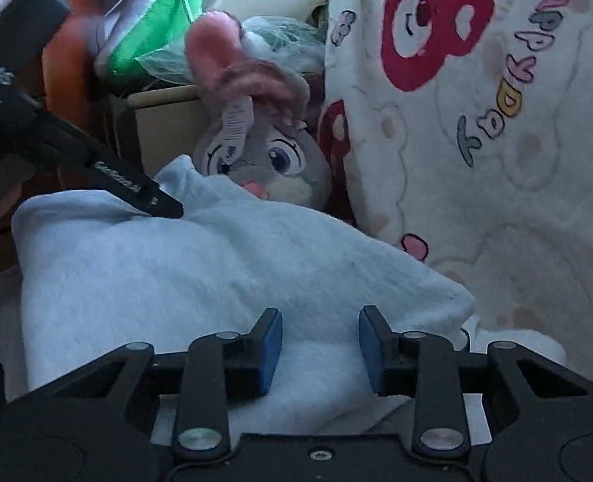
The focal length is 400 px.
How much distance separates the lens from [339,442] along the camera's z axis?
2.29 inches

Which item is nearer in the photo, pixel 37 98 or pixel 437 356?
pixel 437 356

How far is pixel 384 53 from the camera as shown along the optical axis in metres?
0.51

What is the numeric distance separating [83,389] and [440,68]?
0.46 m

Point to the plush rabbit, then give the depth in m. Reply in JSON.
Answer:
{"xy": [270, 155], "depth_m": 0.507}

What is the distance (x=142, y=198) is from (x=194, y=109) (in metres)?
0.42

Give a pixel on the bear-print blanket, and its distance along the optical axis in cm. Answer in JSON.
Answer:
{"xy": [572, 134], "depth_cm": 26.6}

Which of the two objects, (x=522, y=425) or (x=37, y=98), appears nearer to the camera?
(x=522, y=425)

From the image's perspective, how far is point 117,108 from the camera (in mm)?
583

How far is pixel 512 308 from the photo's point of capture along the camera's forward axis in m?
0.36

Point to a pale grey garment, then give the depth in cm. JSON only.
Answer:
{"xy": [193, 276], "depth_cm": 16.9}

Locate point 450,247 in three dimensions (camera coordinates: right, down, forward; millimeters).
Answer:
(170, 8, 428)

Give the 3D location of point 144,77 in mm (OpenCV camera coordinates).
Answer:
(-241, -252, 570)

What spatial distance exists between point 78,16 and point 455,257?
1.910 feet

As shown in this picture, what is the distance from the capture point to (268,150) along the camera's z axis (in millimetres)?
505

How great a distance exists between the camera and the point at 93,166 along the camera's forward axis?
0.660ft

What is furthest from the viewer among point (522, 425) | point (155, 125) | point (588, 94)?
point (155, 125)

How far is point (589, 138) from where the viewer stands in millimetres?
250

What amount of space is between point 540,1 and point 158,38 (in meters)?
0.51

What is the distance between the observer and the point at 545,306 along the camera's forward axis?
0.32 metres
